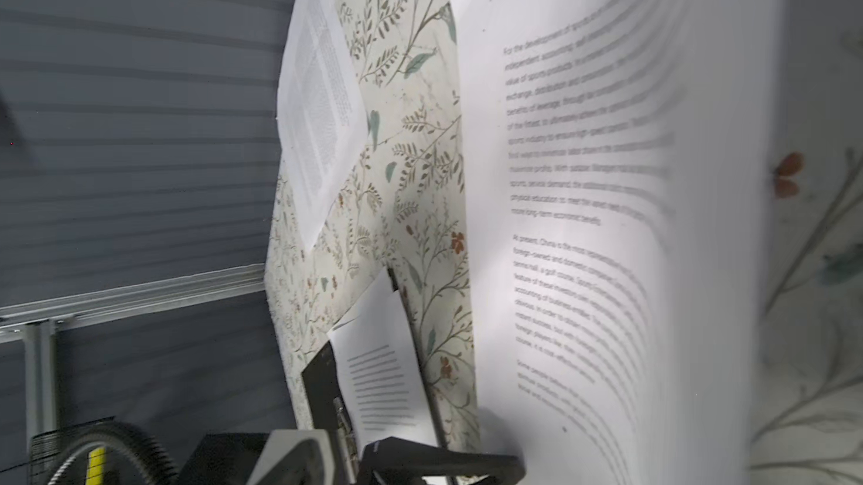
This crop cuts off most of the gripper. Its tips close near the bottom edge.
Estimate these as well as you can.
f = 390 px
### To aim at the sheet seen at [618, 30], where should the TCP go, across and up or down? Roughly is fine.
Jog 2in to the right and 3in up.

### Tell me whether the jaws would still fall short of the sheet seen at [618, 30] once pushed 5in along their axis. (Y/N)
N

